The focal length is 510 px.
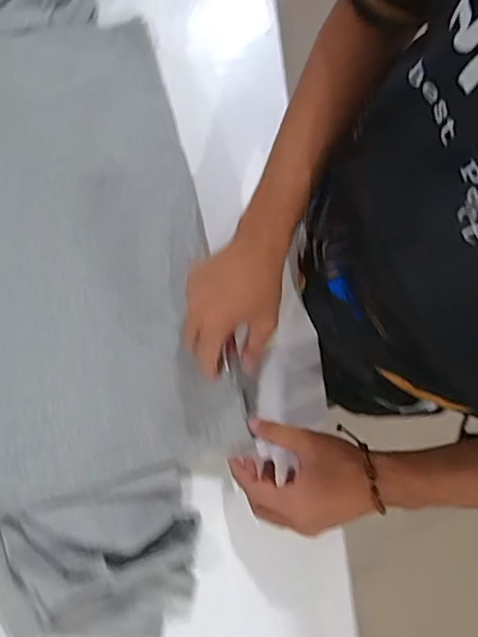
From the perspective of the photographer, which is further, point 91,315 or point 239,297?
point 91,315

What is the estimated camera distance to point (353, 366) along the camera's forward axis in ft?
1.82

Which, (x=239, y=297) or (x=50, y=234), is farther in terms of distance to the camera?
(x=50, y=234)

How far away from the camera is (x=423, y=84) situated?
309 mm

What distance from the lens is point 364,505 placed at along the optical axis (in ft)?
1.64

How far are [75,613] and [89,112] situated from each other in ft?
1.71

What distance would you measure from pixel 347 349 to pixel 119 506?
27.1 centimetres

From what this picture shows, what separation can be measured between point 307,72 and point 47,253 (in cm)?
32.6

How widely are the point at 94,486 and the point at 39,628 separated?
0.13 metres

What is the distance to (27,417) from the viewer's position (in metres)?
0.52

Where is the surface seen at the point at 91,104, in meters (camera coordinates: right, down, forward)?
(-0.178, -0.259, 0.567)

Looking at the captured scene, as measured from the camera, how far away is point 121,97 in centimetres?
57.8

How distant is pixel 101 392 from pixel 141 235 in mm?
176

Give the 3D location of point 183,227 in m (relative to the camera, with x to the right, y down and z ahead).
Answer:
(-0.065, -0.107, 0.572)

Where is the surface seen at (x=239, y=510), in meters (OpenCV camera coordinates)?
(-0.006, 0.194, 0.585)

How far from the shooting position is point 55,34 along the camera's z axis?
0.56m

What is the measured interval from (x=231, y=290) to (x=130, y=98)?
11.27 inches

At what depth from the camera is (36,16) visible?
1.815ft

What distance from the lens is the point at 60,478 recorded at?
1.706ft

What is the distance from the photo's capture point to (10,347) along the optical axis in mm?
526
